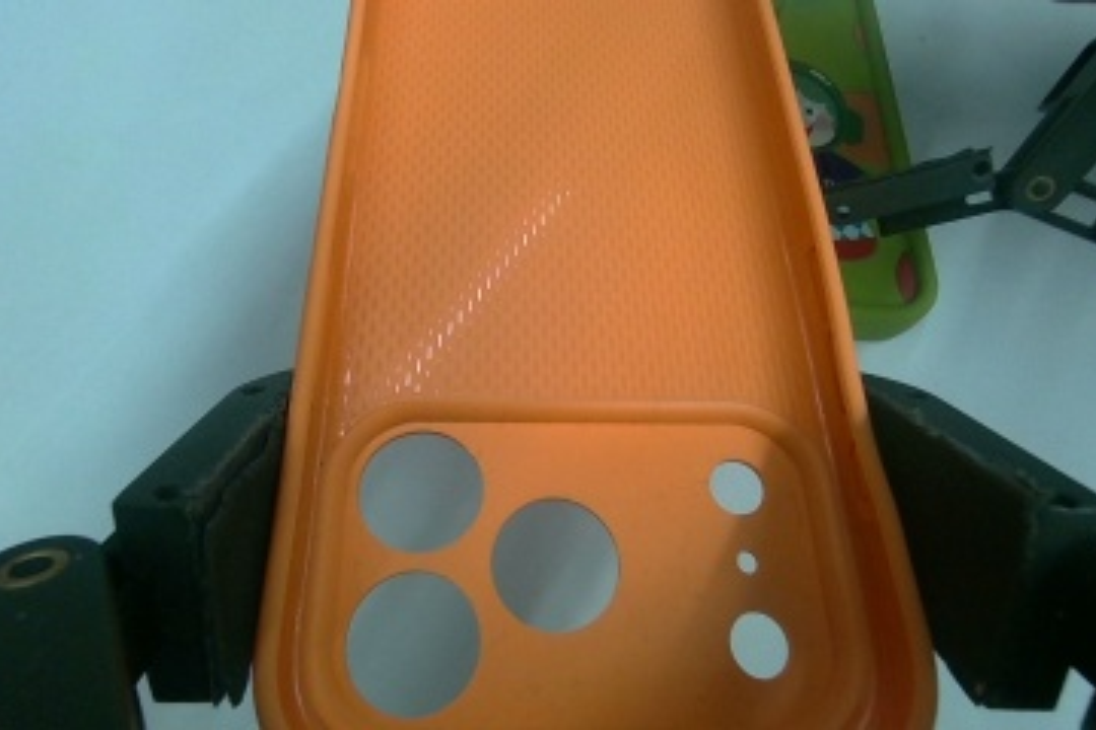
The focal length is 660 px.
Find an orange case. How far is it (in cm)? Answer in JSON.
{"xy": [573, 311], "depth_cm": 9.9}
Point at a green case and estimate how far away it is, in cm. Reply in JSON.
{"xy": [829, 28], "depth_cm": 22.7}
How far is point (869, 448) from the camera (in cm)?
8.7
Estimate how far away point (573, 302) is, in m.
0.100
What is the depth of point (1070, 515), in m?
0.063
